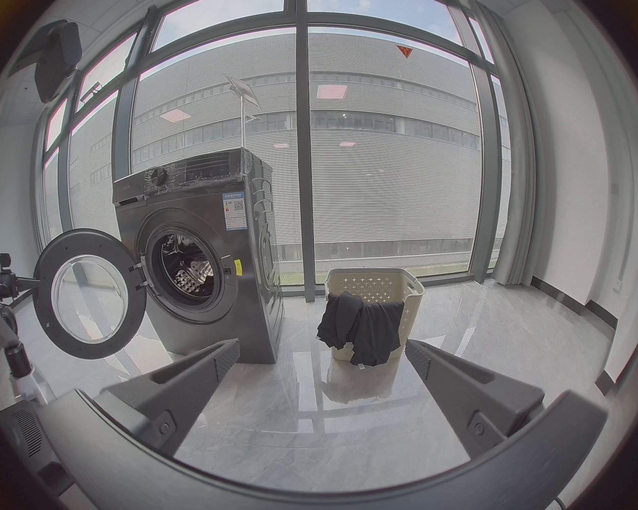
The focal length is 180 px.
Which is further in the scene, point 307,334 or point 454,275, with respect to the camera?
point 454,275

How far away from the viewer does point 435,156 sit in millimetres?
1044

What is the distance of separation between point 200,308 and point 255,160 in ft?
1.903

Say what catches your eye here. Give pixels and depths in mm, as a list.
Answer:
- black garment [358,325]: 584 mm
- white laundry basket [380,287]: 850 mm
- grey front-loading washing machine [193,214]: 476 mm

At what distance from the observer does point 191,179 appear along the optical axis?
433 mm

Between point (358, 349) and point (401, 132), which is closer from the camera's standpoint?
point (358, 349)

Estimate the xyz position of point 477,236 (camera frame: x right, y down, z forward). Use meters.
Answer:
(1.404, -0.155, 1.256)

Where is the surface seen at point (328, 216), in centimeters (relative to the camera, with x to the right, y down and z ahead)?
(6.2, -25.3, 115.6)

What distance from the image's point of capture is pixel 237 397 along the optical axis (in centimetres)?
54.3

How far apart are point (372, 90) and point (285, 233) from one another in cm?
112.7

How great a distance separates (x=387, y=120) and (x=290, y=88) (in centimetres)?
66.6

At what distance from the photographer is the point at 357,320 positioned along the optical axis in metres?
0.580

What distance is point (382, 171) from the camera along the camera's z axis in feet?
3.520

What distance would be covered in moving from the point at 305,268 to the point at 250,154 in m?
0.756

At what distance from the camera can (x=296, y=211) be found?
112.5 centimetres

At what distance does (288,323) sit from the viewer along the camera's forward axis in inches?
39.16

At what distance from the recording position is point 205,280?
26.54 inches
